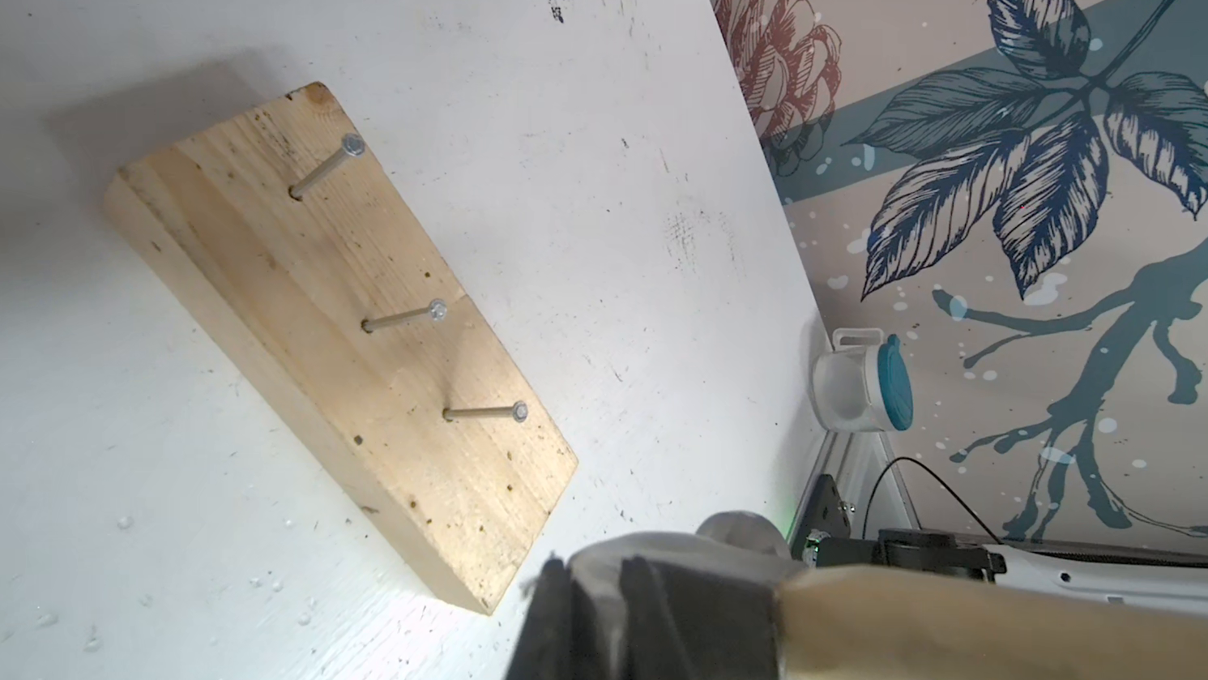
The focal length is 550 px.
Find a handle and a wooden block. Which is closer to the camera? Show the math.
Handle: pixel (864, 335), depth ~ 63.9 cm
Wooden block: pixel (275, 267), depth ~ 19.2 cm
Compare the depths: 19.2 < 63.9
Answer: wooden block
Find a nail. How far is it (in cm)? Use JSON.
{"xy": [350, 149], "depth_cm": 17.0}
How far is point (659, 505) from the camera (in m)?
0.38
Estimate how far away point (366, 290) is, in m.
0.21
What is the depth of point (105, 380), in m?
0.18
